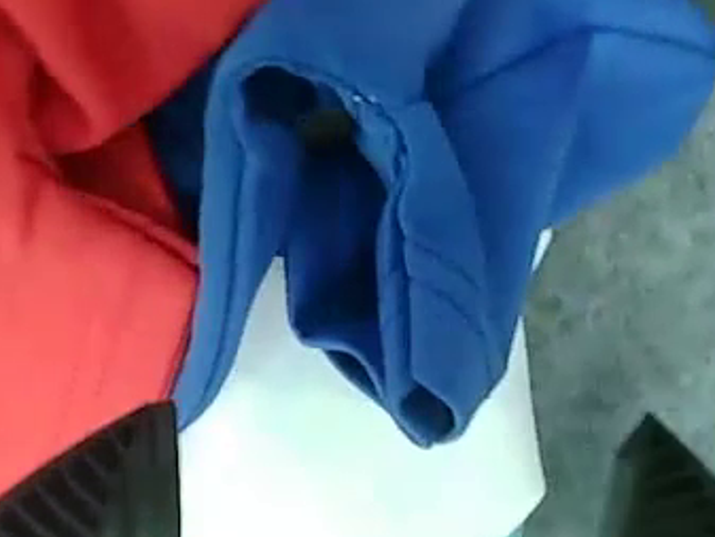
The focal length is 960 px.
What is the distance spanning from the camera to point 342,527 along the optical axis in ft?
0.645

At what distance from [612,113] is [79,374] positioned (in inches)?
4.32

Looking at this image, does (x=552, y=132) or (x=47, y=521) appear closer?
(x=47, y=521)

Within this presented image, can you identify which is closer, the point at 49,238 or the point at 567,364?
the point at 49,238

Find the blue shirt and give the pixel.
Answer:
[450,160]

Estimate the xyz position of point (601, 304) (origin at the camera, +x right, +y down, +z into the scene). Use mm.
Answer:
(59, 9, 245)

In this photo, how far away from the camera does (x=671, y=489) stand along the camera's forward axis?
0.371ft

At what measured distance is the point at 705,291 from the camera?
24.4cm

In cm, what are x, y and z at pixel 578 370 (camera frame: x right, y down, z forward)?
(5.4, 2.5, 24.8)

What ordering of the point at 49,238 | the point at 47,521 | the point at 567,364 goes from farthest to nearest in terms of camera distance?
the point at 567,364 > the point at 49,238 > the point at 47,521

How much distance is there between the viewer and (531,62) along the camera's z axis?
178mm

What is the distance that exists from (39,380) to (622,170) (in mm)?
117

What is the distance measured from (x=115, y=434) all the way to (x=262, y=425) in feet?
0.226

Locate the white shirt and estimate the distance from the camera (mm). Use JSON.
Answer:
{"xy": [344, 518], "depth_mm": 196}

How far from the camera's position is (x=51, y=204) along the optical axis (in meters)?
0.166

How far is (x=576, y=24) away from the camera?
0.591ft

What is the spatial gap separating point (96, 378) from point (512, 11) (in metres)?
0.101

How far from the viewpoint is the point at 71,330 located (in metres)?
0.168

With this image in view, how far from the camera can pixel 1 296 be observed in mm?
167
